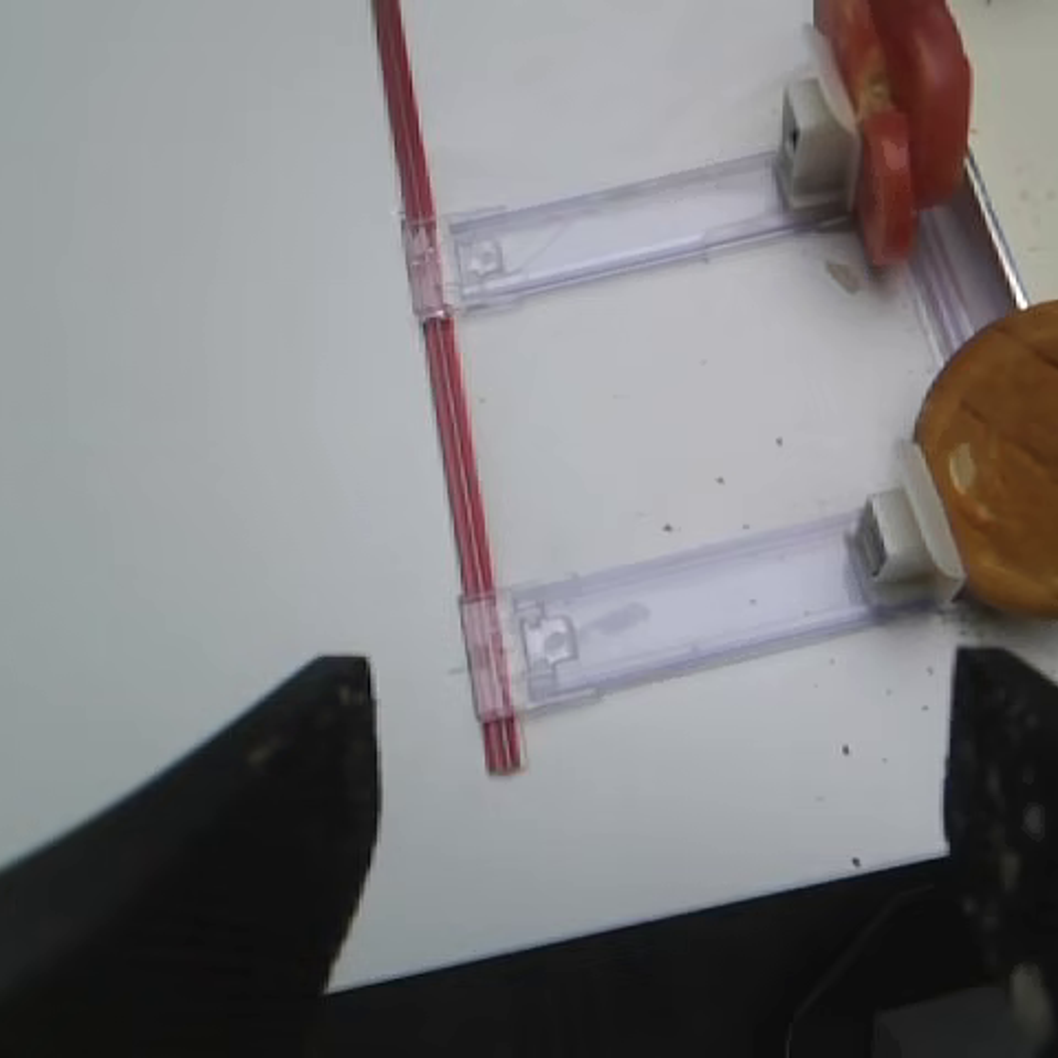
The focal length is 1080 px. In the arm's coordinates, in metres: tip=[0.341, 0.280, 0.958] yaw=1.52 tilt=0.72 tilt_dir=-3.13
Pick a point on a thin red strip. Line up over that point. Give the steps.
Thin red strip: pixel (439, 331)
Going straight down, the gripper lands at: (694, 812)
Offset right in the image: about -0.084 m
Offset up in the image: about 0.158 m
Image right, in the arm's axes = (cos(yaw), sin(yaw)) = (cos(1.52), sin(1.52)) = (0.051, 0.999)
Image up, in the arm's axes = (-sin(yaw), cos(yaw)) = (-0.999, 0.051)
Move = offset right * image right + offset up * image up = -0.084 * (0.051, 0.999) + 0.158 * (-0.999, 0.051) = (-0.162, -0.076) m
New position = tip + move = (0.341, 0.280) + (-0.162, -0.076) = (0.179, 0.204) m
Distance to move = sqrt((-0.162)^2 + (-0.076)^2) = 0.179 m
Lined up before moving (within 0.02 m)? 0.179 >= 0.02, so no
